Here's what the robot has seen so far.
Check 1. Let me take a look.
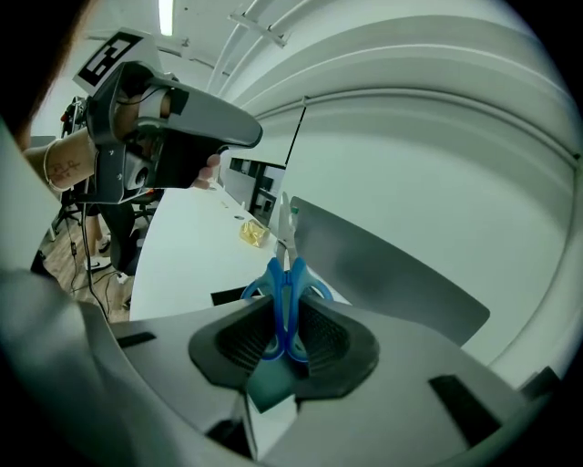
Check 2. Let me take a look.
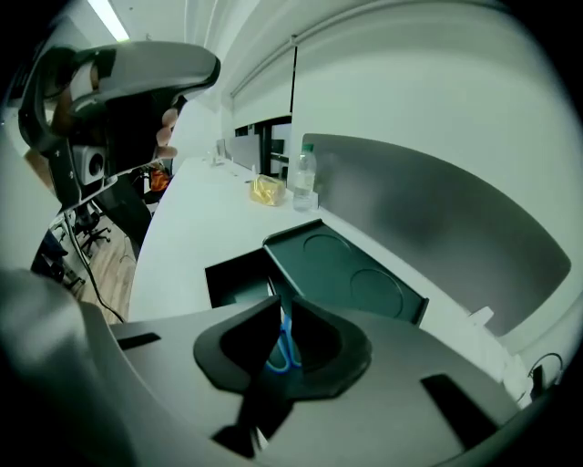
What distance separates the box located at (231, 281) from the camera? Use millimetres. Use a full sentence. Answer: The estimated depth of the box located at (231, 281) from the camera is 233 mm.
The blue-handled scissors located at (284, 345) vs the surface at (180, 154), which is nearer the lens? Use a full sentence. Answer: Comparing the blue-handled scissors located at (284, 345) and the surface at (180, 154), the smaller distance from the camera belongs to the blue-handled scissors located at (284, 345).
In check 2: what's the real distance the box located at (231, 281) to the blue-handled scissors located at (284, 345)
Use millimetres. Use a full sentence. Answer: The blue-handled scissors located at (284, 345) lies at a distance from the box located at (231, 281) of about 140 mm.
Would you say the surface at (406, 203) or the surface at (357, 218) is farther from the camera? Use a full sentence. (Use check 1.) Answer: Given the surface at (406, 203) and the surface at (357, 218), the farther one from the lens is the surface at (357, 218).
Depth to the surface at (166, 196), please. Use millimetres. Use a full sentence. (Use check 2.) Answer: Seen from the camera, the surface at (166, 196) lies at a depth of 568 mm.
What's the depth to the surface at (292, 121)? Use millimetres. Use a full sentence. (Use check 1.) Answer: The estimated depth of the surface at (292, 121) from the camera is 1057 mm.
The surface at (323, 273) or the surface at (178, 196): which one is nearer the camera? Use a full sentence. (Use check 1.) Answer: Of the surface at (323, 273) and the surface at (178, 196), the camera is closer to the surface at (323, 273).
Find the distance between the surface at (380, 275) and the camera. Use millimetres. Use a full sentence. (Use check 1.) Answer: The surface at (380, 275) is at a depth of 364 mm.
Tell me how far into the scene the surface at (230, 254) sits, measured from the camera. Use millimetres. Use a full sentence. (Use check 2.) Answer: The surface at (230, 254) appears at a camera distance of 307 mm.
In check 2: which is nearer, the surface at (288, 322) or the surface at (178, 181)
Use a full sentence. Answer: Looking at the surface at (288, 322) and the surface at (178, 181), what sits nearer the lens is the surface at (288, 322).
